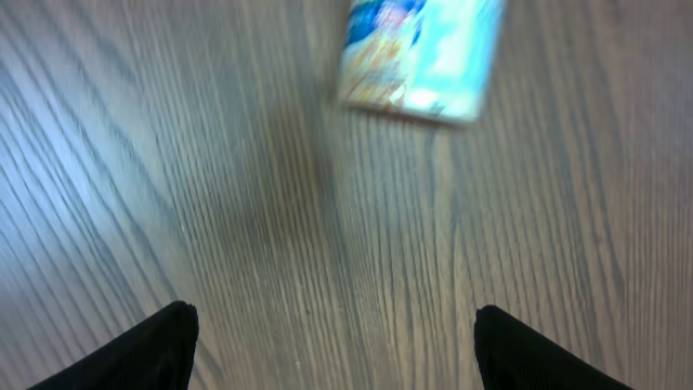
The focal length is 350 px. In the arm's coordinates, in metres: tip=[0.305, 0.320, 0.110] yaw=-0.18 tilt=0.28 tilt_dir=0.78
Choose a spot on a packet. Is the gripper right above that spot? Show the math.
Packet: at (417, 54)
Spot straight below the gripper: (311, 213)
Gap right in the image ≈ 0.037 m
Gap up in the image ≈ 0.080 m
Image right, in the arm's axes = (cos(yaw), sin(yaw)) = (cos(-0.18), sin(-0.18)) = (0.984, -0.179)
Image up, in the arm's axes = (-sin(yaw), cos(yaw)) = (0.179, 0.984)
Move = gap right · image right + gap up · image up = 0.037 · (0.984, -0.179) + 0.080 · (0.179, 0.984) = (0.051, 0.072) m
Goal = tip + move = (0.305, 0.320) + (0.051, 0.072) = (0.356, 0.392) m
Length of the move = √(0.051² + 0.072²) = 0.088 m
Lined up (within 0.02 m)? 0.088 ≥ 0.02, so no
